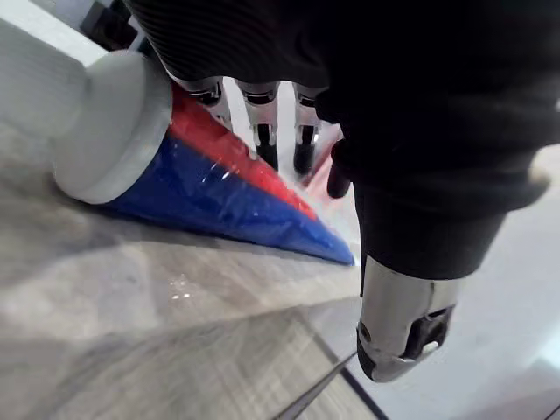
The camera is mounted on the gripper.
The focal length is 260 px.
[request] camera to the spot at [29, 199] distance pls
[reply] 2.6 inches
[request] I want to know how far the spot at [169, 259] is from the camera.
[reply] 2.9 inches
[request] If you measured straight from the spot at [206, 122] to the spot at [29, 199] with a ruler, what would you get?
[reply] 2.0 inches
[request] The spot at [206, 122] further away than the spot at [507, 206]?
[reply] yes
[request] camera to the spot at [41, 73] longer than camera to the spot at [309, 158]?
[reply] no
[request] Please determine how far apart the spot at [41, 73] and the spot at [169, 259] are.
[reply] 2.2 inches
